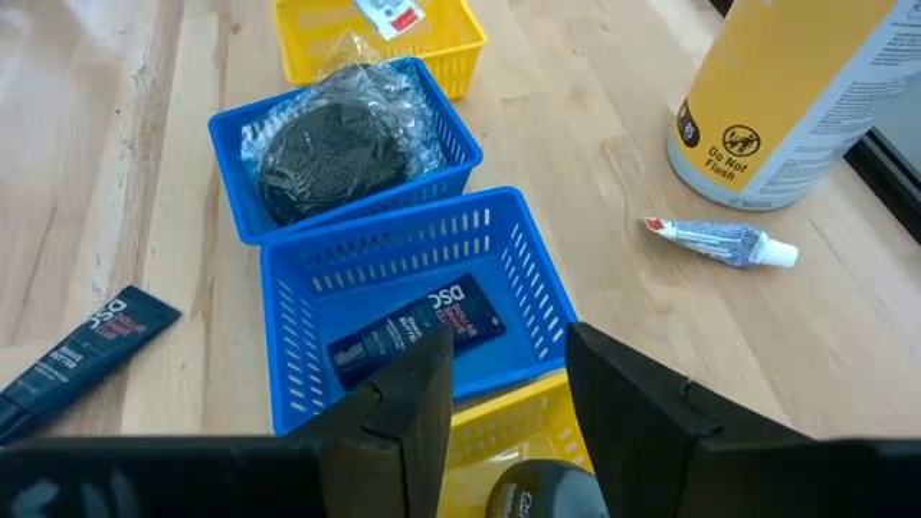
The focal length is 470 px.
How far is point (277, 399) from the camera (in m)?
0.212
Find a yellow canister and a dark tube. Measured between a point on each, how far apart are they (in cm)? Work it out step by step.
Yellow canister: at (810, 65), depth ~ 24.6 cm
Dark tube: at (97, 347), depth ~ 27.0 cm
Gap in the image plane ~ 42.9 cm
Depth gap = 27.0 - 24.6 = 2.4 cm
Straight-line distance = sqrt(gap in the image plane**2 + depth gap**2) = sqrt(42.9**2 + 2.4**2) = 43.0 cm
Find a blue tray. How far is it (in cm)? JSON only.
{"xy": [347, 271], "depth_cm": 28.9}
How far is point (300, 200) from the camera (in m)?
0.294
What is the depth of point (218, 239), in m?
0.328
